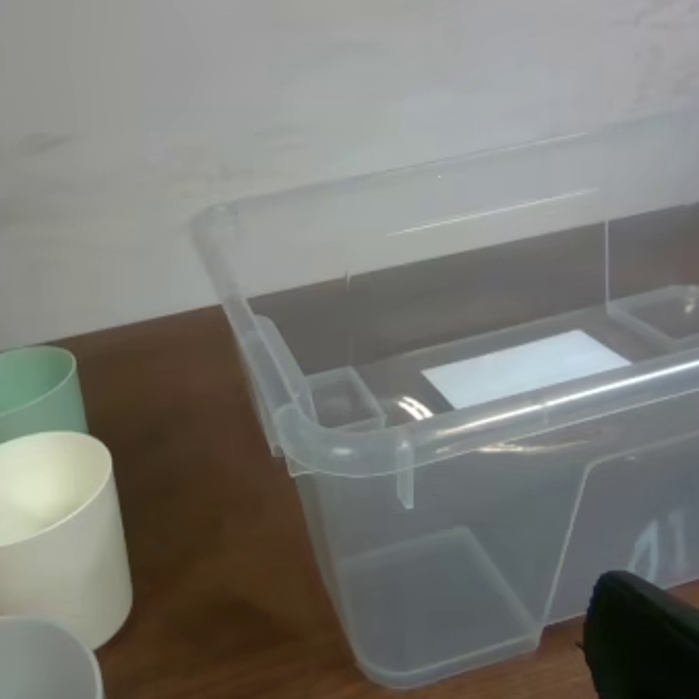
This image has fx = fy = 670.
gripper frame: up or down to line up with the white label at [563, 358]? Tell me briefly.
Move the gripper down.
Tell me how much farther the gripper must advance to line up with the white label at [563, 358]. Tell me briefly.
Roughly 0.343 metres.
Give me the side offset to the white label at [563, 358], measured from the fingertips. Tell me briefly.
Looks like 0.198 metres right.
